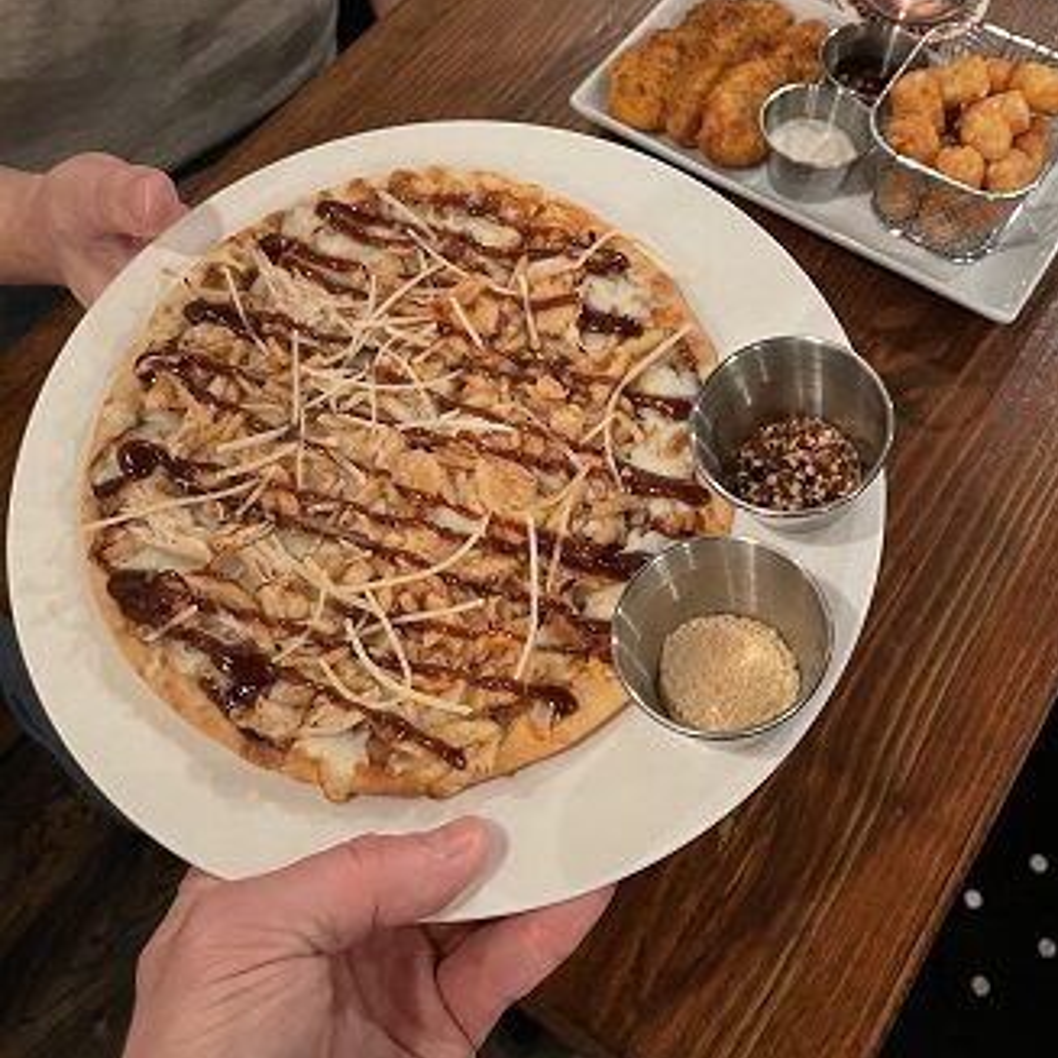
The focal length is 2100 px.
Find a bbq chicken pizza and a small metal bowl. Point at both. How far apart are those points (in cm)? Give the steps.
Bbq chicken pizza: at (396, 480), depth ~ 88.4 cm
Small metal bowl: at (719, 593), depth ~ 82.5 cm
Gap in the image plane ~ 13.9 cm
Depth gap = 88.4 - 82.5 = 5.9 cm
Distance = sqrt(gap in the image plane**2 + depth gap**2) = sqrt(13.9**2 + 5.9**2) = 15.1 cm
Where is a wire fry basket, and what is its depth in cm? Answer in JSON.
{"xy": [959, 202], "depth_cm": 90.2}
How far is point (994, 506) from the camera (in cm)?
87.0
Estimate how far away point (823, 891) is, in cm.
78.0
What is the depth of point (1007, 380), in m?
0.91
